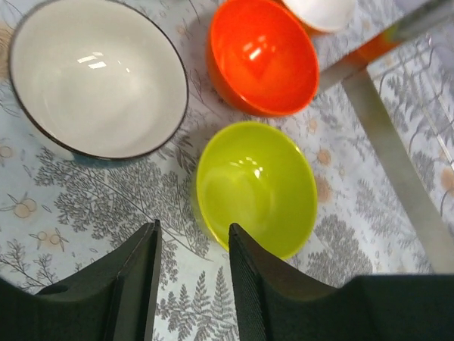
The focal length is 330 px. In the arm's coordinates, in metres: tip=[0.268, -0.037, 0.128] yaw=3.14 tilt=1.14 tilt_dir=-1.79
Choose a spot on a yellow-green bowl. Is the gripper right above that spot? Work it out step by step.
Yellow-green bowl: pixel (255, 186)
Where the gripper would land: (128, 239)
Gap right in the picture ≈ 0.113 m
Gap up in the picture ≈ 0.051 m
Picture right, in the arm's axes = (cos(yaw), sin(yaw)) = (cos(3.14), sin(3.14)) = (-1.000, 0.002)
Picture up, in the arm's axes = (-sin(yaw), cos(yaw)) = (-0.002, -1.000)
Move = gap right × picture right + gap up × picture up = 0.113 × (-1.000, 0.002) + 0.051 × (-0.002, -1.000) = (-0.113, -0.051) m
Target = tip + move = (0.268, -0.037) + (-0.113, -0.051) = (0.155, -0.088) m
Distance to move = √((-0.113)² + (-0.051)²) = 0.124 m
Lined up (within 0.02 m)? 0.124 ≥ 0.02, so no
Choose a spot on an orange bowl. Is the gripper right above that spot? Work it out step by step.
Orange bowl: pixel (261, 56)
Where the gripper would land: (128, 239)
Gap right in the picture ≈ 0.109 m
Gap up in the picture ≈ 0.170 m
Picture right, in the arm's axes = (cos(yaw), sin(yaw)) = (cos(3.14), sin(3.14)) = (-1.000, 0.002)
Picture up, in the arm's axes = (-sin(yaw), cos(yaw)) = (-0.002, -1.000)
Move = gap right × picture right + gap up × picture up = 0.109 × (-1.000, 0.002) + 0.170 × (-0.002, -1.000) = (-0.109, -0.170) m
Target = tip + move = (0.268, -0.037) + (-0.109, -0.170) = (0.159, -0.207) m
Distance to move = √((-0.109)² + (-0.170)²) = 0.202 m
Lined up (within 0.02 m)? 0.202 ≥ 0.02, so no
